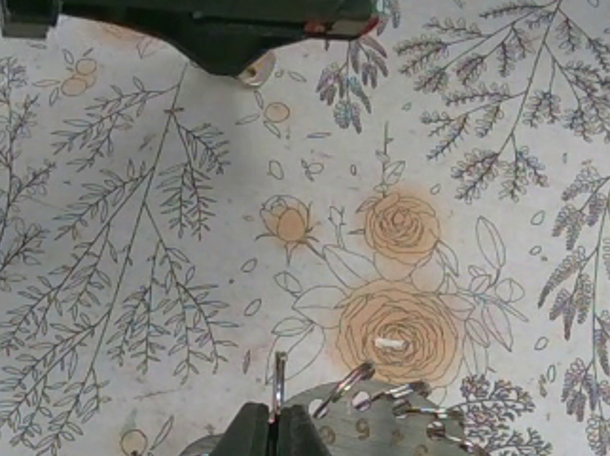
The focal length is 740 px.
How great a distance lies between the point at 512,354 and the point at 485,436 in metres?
0.029

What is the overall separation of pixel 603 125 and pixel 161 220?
0.166m

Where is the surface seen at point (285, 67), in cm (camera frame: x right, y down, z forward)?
(-0.8, -6.1, 29.1)

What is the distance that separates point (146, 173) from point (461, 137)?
11.4 cm

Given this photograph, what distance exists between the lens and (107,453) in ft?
0.692

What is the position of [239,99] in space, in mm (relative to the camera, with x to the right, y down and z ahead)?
(-25, -47, 282)

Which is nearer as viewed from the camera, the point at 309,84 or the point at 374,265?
the point at 374,265

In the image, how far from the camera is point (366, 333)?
235 mm

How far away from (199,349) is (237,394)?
1.9 cm

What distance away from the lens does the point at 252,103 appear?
0.924 ft

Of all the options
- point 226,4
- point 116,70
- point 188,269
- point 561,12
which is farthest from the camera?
point 561,12

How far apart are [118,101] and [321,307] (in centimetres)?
11.2

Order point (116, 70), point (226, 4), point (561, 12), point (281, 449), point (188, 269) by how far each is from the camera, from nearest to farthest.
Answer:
point (281, 449)
point (226, 4)
point (188, 269)
point (116, 70)
point (561, 12)

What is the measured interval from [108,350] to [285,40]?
0.111m

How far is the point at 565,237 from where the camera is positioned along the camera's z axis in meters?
0.256

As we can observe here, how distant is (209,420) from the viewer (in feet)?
0.714

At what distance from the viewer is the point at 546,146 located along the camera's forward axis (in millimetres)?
276

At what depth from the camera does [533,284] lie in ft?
0.808

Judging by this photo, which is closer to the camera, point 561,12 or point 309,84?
point 309,84

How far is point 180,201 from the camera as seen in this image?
0.258m

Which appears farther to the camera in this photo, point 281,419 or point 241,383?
point 241,383

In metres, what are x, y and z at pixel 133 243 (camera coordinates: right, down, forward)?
(-0.058, 0.005, 0.249)

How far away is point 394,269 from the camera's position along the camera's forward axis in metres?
0.247
